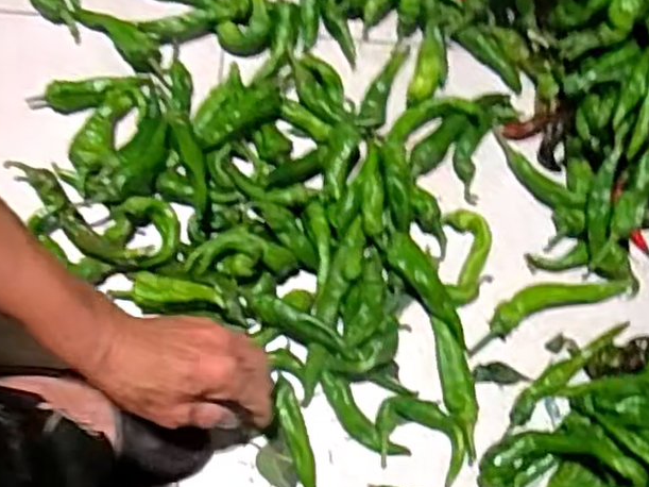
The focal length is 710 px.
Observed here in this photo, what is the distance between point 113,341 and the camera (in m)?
0.438

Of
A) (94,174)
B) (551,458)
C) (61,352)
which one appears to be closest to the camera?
(61,352)

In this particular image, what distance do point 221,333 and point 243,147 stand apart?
0.216 m

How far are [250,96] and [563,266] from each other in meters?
0.316

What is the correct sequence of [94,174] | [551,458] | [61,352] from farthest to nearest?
[94,174] > [551,458] > [61,352]

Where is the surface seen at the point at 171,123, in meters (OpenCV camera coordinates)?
(-0.133, -0.104, 0.631)

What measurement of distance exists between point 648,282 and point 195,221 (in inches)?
15.90

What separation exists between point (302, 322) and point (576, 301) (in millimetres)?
246

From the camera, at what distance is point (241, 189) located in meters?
0.621

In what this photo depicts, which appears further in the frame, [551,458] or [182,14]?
[182,14]

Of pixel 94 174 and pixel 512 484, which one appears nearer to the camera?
pixel 512 484

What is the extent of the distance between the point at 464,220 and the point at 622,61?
188 millimetres

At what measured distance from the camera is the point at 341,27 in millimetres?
688

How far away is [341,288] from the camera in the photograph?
0.587m

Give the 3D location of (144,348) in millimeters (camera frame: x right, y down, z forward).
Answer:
(-113, 66, 449)

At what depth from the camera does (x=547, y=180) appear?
64.3 cm

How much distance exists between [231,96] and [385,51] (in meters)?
0.153

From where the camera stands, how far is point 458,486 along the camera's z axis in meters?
0.583

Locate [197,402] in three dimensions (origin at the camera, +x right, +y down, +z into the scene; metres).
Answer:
(-0.085, 0.106, 0.472)

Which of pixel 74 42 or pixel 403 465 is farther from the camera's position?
pixel 74 42

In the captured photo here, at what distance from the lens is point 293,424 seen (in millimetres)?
574

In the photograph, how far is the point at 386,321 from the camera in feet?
1.944

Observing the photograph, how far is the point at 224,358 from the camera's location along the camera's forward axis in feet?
1.532
